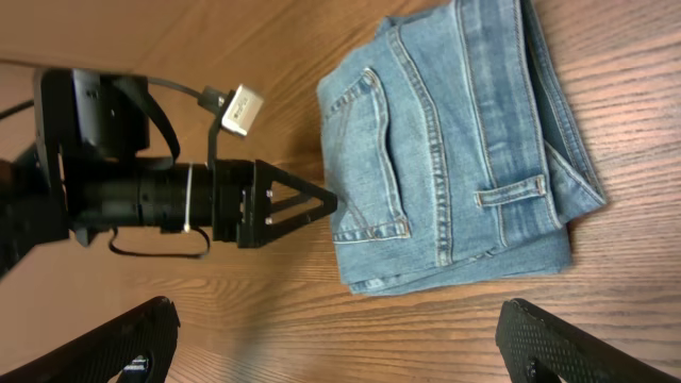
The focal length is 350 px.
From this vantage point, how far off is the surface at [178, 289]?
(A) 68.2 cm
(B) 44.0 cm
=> (A) 68.2 cm
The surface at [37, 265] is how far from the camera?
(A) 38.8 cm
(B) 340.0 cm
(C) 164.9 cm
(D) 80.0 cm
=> (D) 80.0 cm
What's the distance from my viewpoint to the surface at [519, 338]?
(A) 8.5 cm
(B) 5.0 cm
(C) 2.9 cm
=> (A) 8.5 cm
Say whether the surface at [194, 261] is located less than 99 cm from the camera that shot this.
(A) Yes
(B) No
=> (A) Yes
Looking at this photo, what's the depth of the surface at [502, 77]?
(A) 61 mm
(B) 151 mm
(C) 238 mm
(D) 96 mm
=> (C) 238 mm
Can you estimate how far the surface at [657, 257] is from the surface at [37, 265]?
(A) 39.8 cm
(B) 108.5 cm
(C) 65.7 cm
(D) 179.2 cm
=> (B) 108.5 cm
